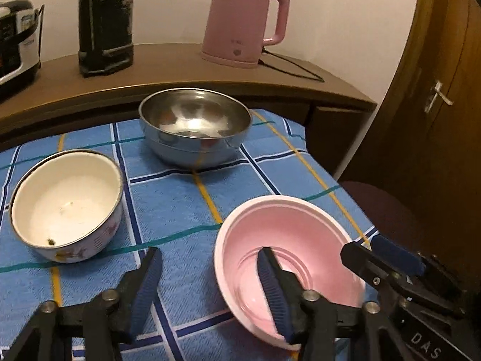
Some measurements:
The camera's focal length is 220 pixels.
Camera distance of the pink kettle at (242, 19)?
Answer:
36.3 centimetres.
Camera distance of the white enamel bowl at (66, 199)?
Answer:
19.1 centimetres.
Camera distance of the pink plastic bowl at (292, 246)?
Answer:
18.6 centimetres.
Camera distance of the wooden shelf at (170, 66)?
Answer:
38.4 centimetres.
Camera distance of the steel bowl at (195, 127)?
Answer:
28.0 centimetres.
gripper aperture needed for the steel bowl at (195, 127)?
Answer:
10.8 centimetres.
